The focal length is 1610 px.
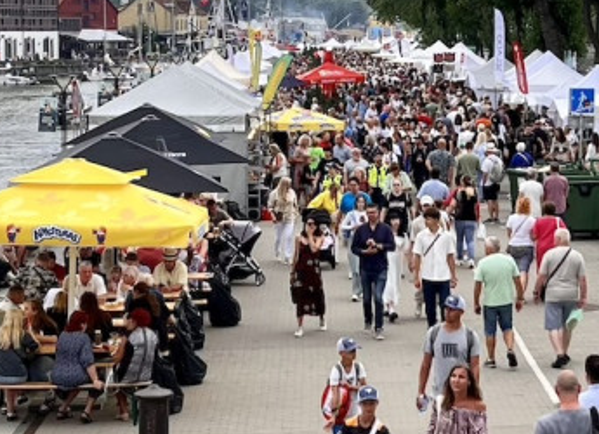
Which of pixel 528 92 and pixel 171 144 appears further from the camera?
pixel 528 92

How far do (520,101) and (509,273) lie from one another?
26246mm

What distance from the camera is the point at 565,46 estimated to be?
59561 millimetres

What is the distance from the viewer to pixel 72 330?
1580 cm

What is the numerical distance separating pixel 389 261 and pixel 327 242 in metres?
2.47

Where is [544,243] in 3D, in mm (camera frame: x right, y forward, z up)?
(2971, 19528, -328)

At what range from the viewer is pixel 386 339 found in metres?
19.3

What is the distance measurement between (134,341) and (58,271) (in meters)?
5.05

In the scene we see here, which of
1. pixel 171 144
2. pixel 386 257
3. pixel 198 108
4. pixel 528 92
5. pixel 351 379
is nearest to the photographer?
pixel 351 379

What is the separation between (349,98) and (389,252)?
3715 cm

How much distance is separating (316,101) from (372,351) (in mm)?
41071

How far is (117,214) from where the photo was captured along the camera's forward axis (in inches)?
631

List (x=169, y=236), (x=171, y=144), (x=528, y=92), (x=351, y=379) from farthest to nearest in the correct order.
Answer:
1. (x=528, y=92)
2. (x=171, y=144)
3. (x=169, y=236)
4. (x=351, y=379)

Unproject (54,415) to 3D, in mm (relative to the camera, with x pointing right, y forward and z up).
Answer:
(-2416, 16164, -1961)

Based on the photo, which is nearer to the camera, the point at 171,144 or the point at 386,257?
the point at 386,257

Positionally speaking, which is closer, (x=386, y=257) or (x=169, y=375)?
(x=169, y=375)

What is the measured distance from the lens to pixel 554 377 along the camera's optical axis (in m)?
16.5

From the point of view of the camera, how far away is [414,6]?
7306 cm

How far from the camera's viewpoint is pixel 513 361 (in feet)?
55.7

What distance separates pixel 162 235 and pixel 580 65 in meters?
64.0

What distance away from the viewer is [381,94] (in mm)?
59161

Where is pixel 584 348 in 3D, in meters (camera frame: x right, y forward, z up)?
(3.18, 17.99, -1.46)

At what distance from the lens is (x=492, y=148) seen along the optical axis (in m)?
30.3
